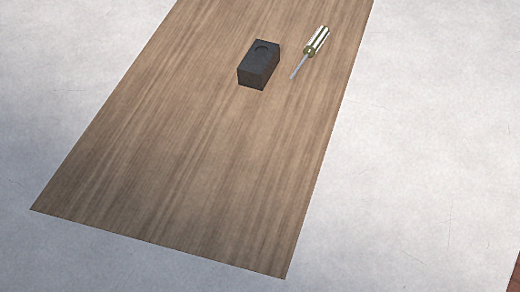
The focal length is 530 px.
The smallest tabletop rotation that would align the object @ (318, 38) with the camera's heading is 32°.
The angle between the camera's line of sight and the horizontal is 51°.
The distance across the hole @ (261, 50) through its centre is 1.8cm.
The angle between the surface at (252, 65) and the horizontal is 0°.
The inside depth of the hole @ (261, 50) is 0.3cm.
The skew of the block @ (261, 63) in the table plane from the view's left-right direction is 67°.
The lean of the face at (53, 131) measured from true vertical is 90°.
